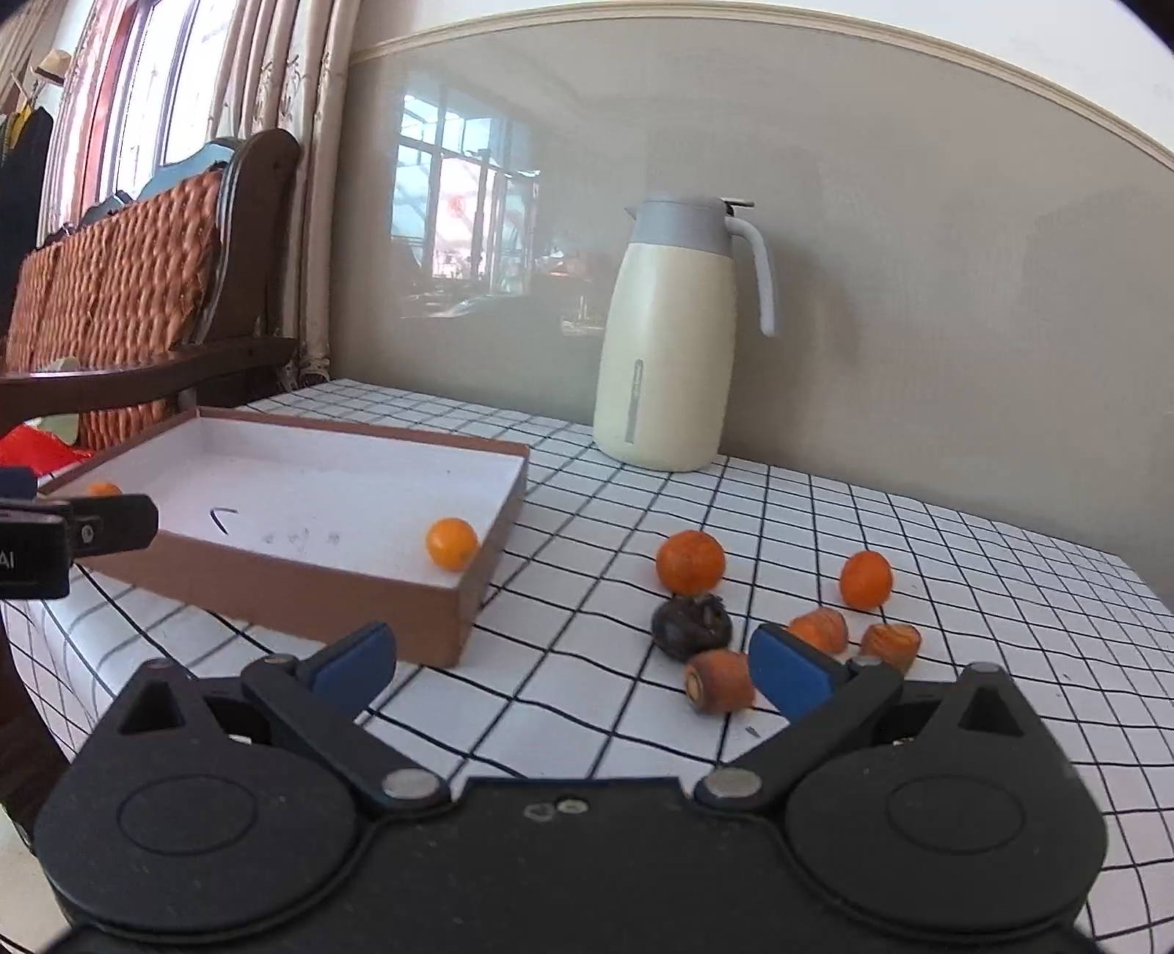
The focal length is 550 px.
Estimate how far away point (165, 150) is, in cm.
100.1
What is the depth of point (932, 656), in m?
0.278
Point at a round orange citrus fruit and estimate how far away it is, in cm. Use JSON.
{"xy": [866, 577], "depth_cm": 31.1}
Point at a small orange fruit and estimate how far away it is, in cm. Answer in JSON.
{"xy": [690, 561], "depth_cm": 31.6}
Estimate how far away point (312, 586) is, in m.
0.234
